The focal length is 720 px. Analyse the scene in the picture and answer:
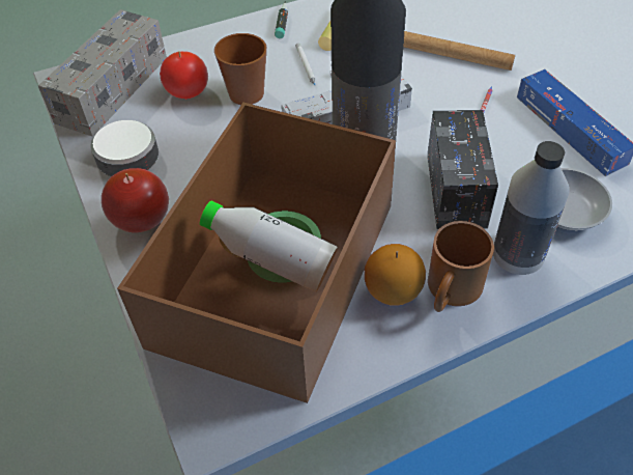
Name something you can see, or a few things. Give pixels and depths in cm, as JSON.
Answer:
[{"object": "box", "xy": [576, 122], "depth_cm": 99.1}, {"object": "marker", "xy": [281, 22], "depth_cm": 118.7}, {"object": "can", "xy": [124, 146], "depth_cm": 98.5}, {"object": "cup", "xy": [246, 75], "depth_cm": 103.2}]

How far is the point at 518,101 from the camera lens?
1078 mm

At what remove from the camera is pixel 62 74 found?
40.46 inches

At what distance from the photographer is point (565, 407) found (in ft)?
0.946

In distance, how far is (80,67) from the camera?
3.397ft

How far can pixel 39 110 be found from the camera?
2438 millimetres

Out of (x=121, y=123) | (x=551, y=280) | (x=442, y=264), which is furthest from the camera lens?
(x=121, y=123)

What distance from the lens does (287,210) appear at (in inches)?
37.39

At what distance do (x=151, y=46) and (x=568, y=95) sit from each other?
24.62 inches

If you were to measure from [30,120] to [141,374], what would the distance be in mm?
1056

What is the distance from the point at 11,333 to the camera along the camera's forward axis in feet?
6.233

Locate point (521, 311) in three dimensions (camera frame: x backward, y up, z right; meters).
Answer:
(-0.843, -0.088, 0.244)

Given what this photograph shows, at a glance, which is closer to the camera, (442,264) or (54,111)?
(442,264)

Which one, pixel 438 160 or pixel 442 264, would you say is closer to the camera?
pixel 442 264

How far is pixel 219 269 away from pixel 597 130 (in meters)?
0.550

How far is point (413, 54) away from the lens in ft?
3.787

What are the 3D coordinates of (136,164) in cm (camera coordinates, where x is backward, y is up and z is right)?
(-98.0, 9.7, -24.0)

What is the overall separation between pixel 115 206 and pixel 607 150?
645mm
